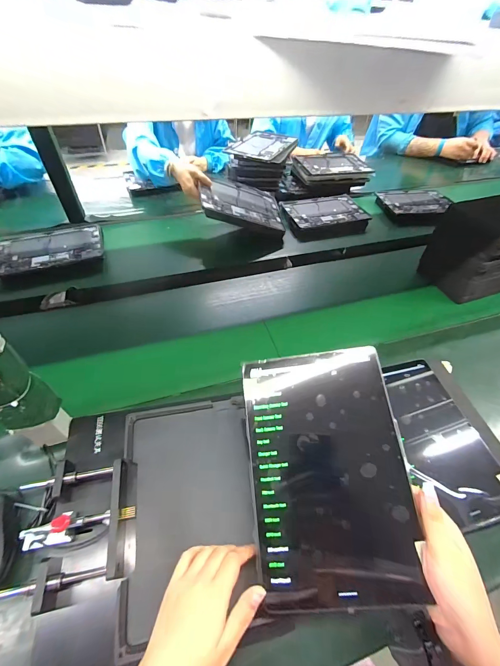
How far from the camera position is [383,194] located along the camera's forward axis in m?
1.075

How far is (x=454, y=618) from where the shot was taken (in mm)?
257

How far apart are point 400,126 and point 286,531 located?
1780mm

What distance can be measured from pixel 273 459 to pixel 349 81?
377mm

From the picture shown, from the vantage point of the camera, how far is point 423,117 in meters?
1.460

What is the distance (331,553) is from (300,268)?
2.148ft

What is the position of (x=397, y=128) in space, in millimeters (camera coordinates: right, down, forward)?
(715, -991, 1425)

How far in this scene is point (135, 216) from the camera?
1.028 m

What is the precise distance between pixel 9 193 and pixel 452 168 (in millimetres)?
1879

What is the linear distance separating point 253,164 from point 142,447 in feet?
2.950

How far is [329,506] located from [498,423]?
0.448 m

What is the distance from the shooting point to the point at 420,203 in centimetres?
104.4

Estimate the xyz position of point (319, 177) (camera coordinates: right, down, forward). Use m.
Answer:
(0.243, -0.541, 1.028)

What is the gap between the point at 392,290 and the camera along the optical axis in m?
0.827

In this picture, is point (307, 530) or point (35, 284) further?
point (35, 284)

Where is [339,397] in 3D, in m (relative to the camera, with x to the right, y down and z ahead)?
(0.106, 0.077, 0.349)

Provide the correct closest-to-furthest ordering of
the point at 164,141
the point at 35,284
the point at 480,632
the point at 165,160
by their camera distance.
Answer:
the point at 480,632
the point at 35,284
the point at 165,160
the point at 164,141

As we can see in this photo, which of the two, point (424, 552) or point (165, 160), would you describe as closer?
point (424, 552)

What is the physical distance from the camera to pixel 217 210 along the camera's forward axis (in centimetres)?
77.9

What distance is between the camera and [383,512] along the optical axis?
12.01 inches

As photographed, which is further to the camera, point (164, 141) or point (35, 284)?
point (164, 141)

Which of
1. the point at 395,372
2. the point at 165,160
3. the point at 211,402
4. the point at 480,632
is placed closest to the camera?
the point at 480,632

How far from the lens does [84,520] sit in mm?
373
